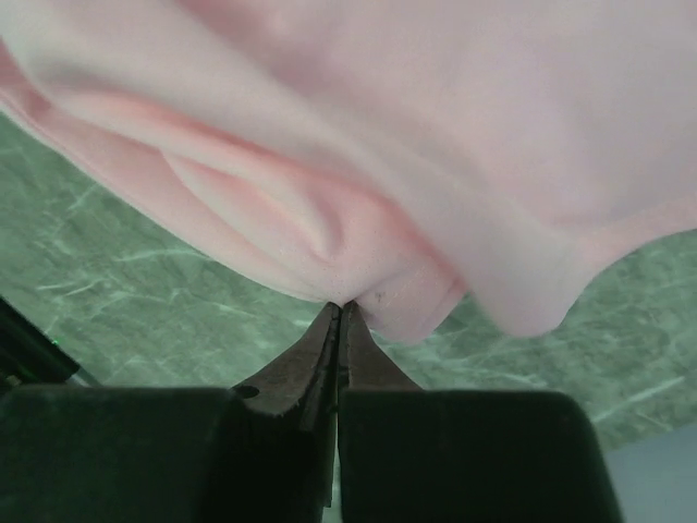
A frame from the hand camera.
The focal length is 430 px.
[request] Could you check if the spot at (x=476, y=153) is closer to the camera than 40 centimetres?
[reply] yep
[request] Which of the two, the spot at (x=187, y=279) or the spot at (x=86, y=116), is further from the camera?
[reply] the spot at (x=187, y=279)
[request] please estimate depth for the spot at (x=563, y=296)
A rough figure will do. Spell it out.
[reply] twenty-one centimetres
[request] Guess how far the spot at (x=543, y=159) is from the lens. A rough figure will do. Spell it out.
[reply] nineteen centimetres
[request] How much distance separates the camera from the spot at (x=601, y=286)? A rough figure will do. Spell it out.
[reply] twenty-two centimetres
